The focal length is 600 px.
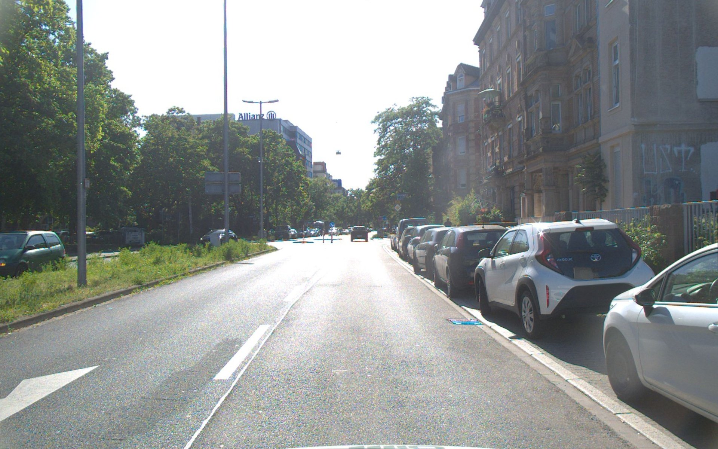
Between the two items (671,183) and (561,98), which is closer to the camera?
(671,183)

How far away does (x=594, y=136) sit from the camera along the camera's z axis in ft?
80.9

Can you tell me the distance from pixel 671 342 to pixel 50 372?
231 inches

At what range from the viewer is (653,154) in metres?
20.7

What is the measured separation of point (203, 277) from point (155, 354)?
36.3 ft

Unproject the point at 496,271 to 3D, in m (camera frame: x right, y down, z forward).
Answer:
(2.14, 0.78, 9.79)

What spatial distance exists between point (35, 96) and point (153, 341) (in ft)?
104

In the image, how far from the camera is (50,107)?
115 ft

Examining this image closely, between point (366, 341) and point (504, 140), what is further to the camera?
point (504, 140)

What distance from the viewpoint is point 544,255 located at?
8113 mm

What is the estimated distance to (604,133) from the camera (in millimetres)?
23337

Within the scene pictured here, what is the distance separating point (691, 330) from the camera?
430 centimetres

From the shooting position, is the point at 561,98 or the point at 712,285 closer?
the point at 712,285

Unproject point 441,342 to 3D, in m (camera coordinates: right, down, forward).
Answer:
(1.03, 1.57, 8.17)

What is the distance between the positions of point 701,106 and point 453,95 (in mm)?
48682

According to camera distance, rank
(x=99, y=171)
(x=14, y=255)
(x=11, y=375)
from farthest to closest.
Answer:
(x=99, y=171), (x=14, y=255), (x=11, y=375)

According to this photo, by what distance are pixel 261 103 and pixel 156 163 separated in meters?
25.2

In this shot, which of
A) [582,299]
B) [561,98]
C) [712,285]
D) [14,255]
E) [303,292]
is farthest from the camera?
[561,98]

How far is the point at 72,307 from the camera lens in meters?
10.6

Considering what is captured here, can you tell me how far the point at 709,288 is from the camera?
4262 millimetres

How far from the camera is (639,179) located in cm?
2076

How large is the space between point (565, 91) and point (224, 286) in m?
19.4

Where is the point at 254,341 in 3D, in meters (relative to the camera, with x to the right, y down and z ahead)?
(-1.48, 1.54, 8.10)
